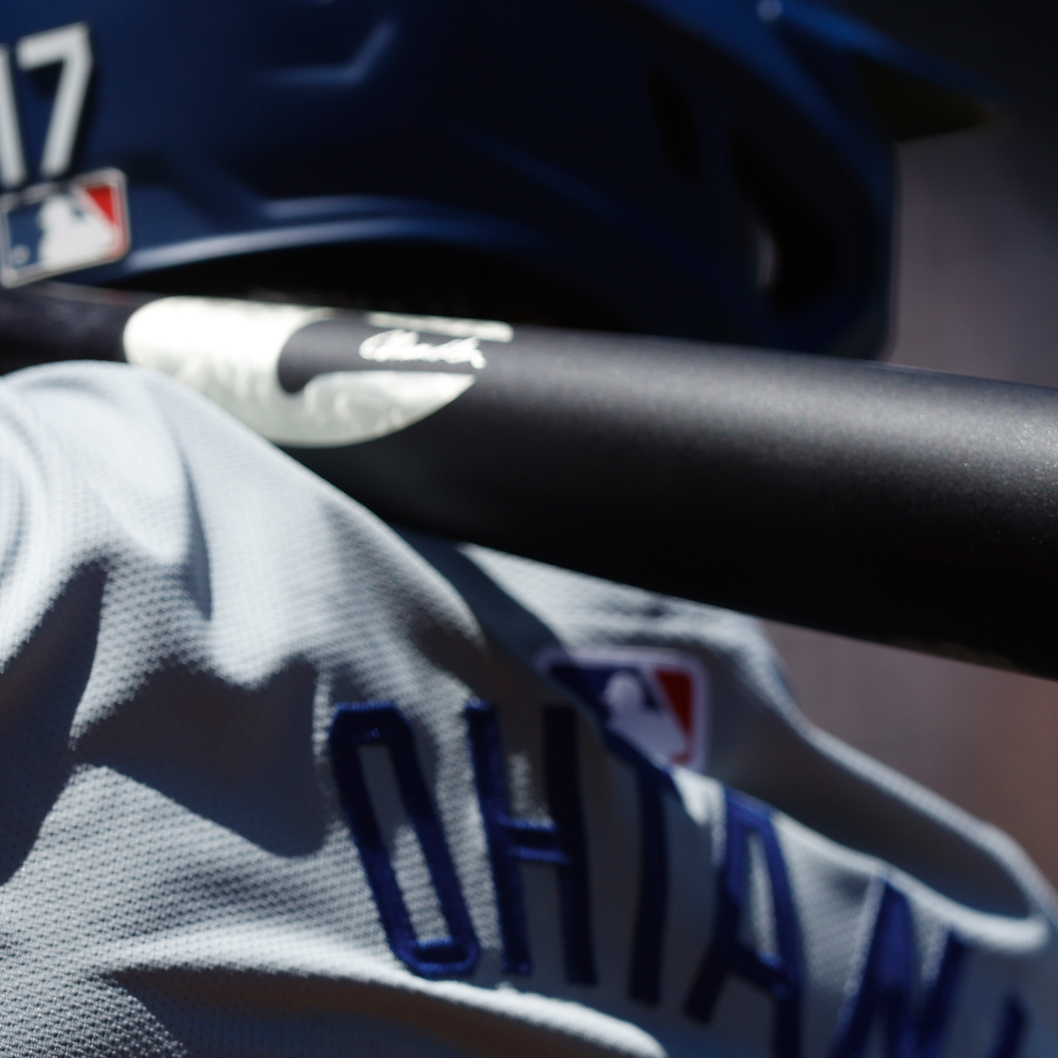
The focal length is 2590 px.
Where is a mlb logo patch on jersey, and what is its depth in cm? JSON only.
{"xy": [640, 695], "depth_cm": 85.4}
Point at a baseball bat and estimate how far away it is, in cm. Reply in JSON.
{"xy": [950, 507], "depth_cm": 64.5}
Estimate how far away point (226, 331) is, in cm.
76.0
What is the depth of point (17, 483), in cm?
71.1
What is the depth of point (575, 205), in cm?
94.3
